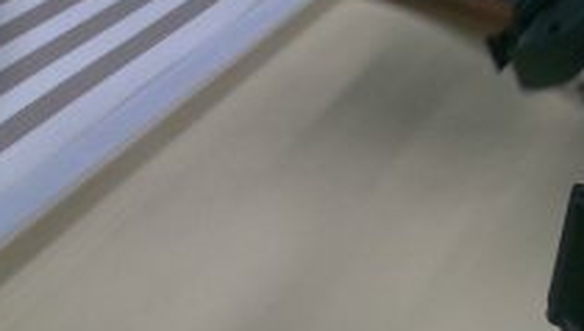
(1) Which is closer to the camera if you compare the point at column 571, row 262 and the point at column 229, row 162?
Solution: The point at column 571, row 262
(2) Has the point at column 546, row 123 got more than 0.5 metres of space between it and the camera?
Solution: Nope
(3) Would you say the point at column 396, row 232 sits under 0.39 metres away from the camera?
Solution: Yep
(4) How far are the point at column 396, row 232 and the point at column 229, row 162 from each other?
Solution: 0.068 metres
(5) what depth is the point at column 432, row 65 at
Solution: 0.309 metres
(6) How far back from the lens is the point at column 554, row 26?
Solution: 0.175 metres
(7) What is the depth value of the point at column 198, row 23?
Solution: 0.289 metres
